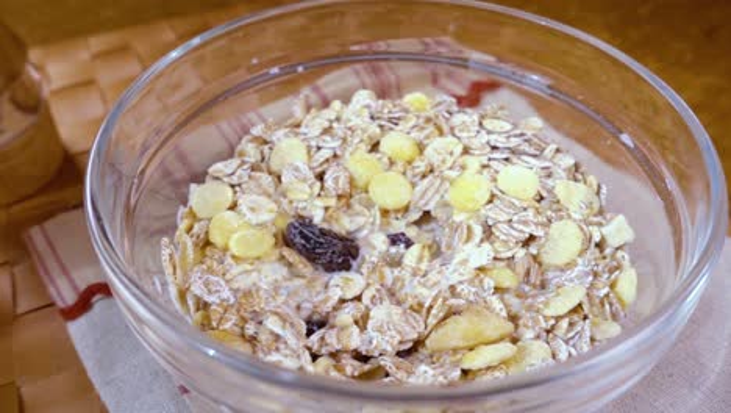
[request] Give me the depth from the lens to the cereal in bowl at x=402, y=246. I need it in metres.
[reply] 0.313
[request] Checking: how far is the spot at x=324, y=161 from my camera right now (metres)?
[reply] 0.332
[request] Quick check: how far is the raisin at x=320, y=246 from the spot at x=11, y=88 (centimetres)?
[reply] 10.0
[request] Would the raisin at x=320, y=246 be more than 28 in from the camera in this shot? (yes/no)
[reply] No.
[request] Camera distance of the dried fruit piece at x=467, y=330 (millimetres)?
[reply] 285
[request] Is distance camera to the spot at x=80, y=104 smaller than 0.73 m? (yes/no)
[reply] Yes.
